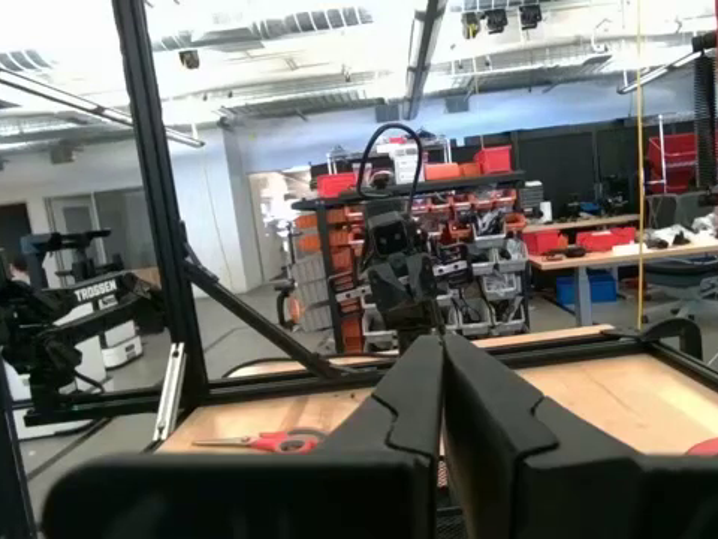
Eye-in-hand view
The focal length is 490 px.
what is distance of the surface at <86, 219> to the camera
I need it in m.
4.558 meters

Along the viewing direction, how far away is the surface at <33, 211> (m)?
4.568 meters

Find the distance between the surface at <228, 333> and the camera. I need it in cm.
383.4 centimeters

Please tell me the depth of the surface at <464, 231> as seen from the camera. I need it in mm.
2124 millimeters

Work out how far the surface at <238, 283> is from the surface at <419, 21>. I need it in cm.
280.3 centimeters

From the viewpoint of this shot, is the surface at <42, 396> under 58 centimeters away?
no

